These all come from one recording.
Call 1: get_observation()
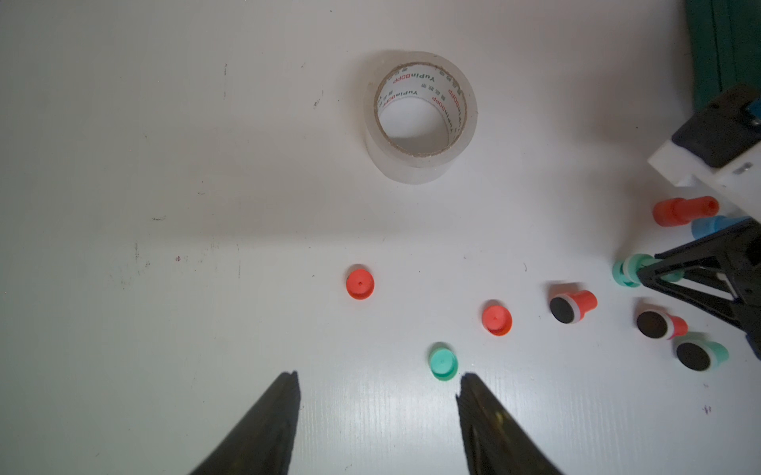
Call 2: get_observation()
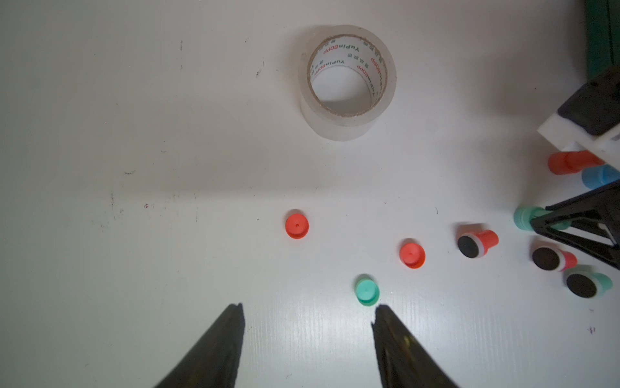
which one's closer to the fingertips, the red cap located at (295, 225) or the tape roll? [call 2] red cap
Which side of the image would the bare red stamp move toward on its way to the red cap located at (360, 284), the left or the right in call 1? left
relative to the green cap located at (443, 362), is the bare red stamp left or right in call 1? right
